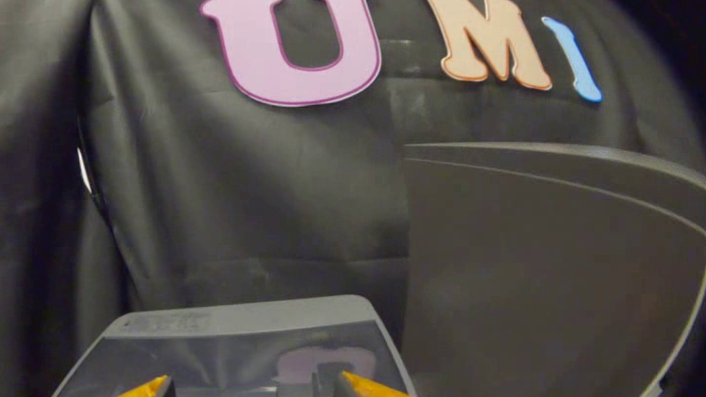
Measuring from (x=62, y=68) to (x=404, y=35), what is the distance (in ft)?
1.845

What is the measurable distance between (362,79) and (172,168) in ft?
1.178

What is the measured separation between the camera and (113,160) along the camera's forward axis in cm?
42.1

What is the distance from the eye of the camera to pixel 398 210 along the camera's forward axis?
22.37 inches

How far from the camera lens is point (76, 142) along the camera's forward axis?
0.377 meters

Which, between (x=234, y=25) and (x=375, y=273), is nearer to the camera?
(x=234, y=25)

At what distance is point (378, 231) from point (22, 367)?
60.7cm

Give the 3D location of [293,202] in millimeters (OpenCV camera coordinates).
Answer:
(-99, 7, 537)

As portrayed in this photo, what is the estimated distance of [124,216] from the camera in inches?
17.32

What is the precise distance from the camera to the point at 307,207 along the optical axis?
54.2 cm

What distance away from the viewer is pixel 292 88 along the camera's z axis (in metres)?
0.491

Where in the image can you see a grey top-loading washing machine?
[249,322]

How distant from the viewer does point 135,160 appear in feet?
1.442

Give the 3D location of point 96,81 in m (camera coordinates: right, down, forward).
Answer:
(-0.399, -0.258, 0.385)

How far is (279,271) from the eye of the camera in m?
0.557

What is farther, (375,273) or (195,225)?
(375,273)

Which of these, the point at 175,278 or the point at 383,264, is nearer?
the point at 175,278

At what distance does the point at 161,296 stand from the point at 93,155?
12.64 inches

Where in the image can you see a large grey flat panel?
[543,278]
